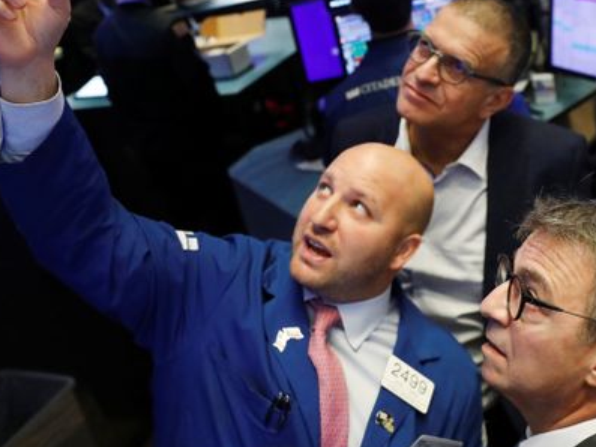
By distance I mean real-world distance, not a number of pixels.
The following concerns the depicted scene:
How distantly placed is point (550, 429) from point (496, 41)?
1140mm

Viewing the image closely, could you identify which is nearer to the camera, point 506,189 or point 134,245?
point 134,245

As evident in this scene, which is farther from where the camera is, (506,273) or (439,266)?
(439,266)

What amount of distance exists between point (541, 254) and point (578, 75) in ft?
6.67

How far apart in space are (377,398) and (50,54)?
35.1 inches

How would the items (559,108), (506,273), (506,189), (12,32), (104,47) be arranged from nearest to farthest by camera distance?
(12,32) < (506,273) < (506,189) < (559,108) < (104,47)

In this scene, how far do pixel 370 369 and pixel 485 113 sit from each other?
840 mm

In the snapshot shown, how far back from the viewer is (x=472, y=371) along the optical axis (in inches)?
70.3

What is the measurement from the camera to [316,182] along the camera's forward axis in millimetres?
3488

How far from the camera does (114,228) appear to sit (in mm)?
1716

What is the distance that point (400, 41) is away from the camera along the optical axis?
2.92 meters

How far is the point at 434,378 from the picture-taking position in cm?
173

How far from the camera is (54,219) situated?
1.59 meters

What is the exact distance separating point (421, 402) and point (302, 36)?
2500 mm

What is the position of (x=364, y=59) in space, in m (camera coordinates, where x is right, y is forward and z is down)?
(0.24, 2.99, -0.59)

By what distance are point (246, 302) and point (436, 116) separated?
750 millimetres

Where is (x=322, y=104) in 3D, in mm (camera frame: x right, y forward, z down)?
(111, 3799, -544)

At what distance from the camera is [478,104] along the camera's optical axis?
2197 millimetres

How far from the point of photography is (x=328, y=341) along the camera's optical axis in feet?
5.88

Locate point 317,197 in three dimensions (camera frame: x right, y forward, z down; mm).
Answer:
(44, 1829, -58)

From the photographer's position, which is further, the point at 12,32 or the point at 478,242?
the point at 478,242

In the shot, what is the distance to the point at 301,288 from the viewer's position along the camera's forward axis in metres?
1.84

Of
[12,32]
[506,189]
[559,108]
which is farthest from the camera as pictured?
[559,108]
